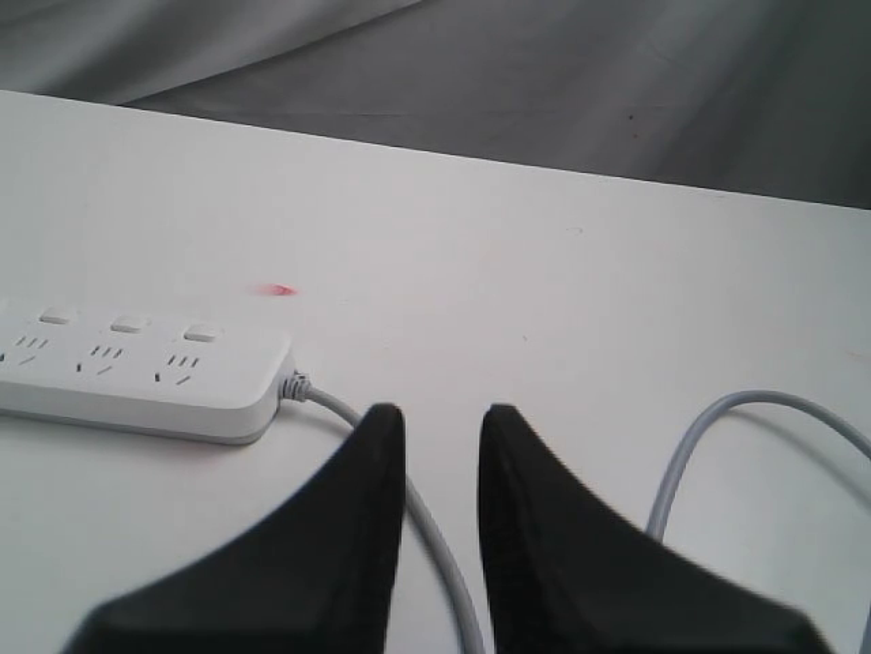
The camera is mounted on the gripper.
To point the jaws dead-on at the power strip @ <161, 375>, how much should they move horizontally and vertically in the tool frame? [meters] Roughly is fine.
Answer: Go 0.14 meters left and 0.09 meters down.
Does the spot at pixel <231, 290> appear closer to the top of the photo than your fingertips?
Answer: Yes.
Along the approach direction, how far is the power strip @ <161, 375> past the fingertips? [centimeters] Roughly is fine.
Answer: Close to 22 centimeters.
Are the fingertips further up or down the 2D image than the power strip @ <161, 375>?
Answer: In the 2D image, the fingertips appear further down.
